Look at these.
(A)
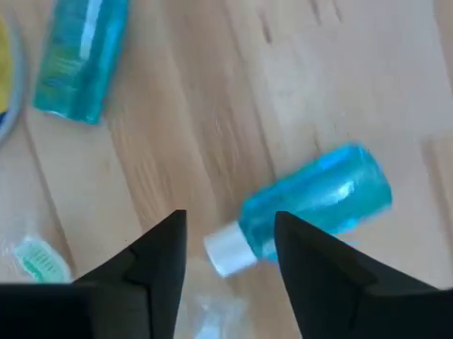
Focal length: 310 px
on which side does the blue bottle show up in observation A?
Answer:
right
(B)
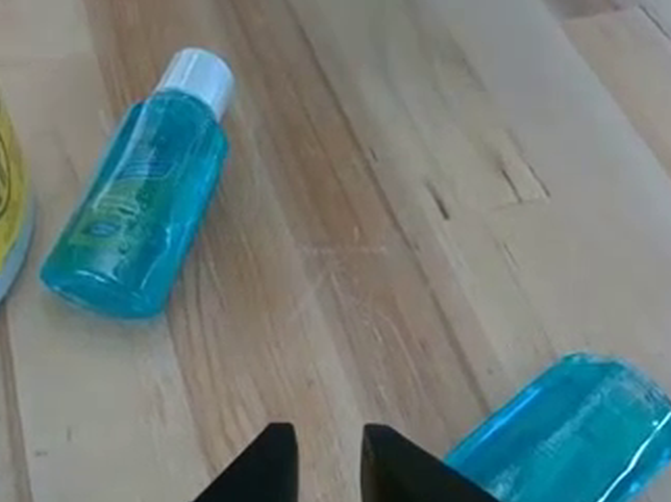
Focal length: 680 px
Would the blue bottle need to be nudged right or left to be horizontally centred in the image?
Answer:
right
